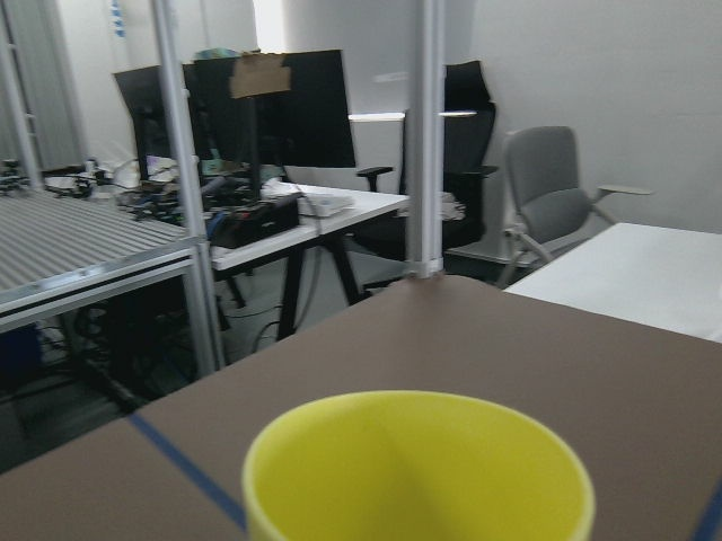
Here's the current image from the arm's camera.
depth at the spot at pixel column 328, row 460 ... 14.1 cm
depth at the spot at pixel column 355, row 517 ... 14.2 cm
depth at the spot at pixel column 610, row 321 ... 57.5 cm
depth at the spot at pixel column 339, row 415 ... 14.5 cm
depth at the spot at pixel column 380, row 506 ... 14.6 cm
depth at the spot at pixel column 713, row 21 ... 202.0 cm
